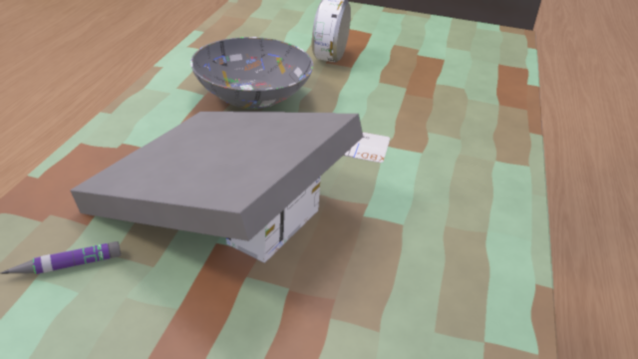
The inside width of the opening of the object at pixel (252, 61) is 14 cm.
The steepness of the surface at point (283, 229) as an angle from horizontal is 90°.
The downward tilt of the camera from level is 36°.
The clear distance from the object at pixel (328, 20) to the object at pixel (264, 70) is 4 cm.
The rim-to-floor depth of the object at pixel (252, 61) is 4 cm.
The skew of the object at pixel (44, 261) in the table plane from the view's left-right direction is 22°.
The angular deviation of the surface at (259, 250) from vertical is 0°.
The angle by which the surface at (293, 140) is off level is 19°.
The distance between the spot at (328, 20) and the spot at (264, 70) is 11 cm.
